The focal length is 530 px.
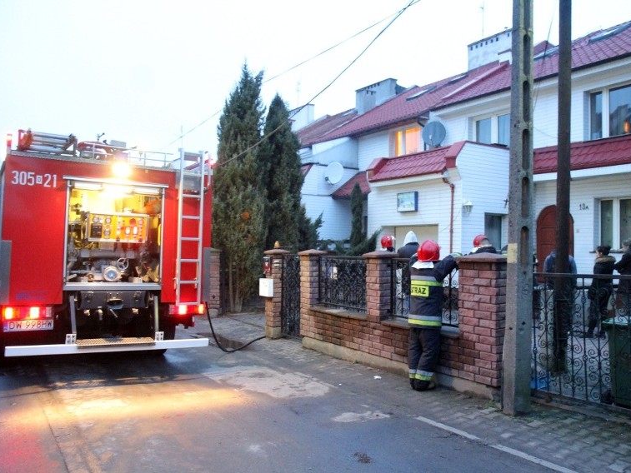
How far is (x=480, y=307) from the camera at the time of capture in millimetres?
5984

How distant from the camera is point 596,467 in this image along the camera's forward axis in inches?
168

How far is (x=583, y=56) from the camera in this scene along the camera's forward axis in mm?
14388

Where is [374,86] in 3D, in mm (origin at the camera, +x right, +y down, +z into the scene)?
(2858, -7273, 25749)

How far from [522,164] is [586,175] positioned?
8.00 metres

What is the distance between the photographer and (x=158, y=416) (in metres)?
5.44

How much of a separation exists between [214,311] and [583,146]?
1010 cm

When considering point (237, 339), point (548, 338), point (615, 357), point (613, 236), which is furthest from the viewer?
point (613, 236)

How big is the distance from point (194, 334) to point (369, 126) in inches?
478

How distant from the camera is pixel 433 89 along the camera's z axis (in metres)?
22.3

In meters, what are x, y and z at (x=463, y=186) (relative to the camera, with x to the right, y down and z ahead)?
(3.97, -1.35, 14.28)

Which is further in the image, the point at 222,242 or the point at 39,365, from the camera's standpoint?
the point at 222,242

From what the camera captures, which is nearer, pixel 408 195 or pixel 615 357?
pixel 615 357

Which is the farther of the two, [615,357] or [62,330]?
[62,330]

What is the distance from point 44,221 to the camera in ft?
22.0

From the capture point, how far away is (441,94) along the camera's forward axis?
20.4 meters

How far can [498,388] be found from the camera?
587cm

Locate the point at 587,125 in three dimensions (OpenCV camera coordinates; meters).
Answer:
(6.88, -2.82, 13.54)

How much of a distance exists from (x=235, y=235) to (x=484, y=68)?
13245mm

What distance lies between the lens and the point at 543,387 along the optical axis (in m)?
6.11

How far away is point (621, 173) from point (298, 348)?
27.1ft

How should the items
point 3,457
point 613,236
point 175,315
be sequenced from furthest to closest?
point 613,236
point 175,315
point 3,457

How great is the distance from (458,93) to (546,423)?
1444 centimetres
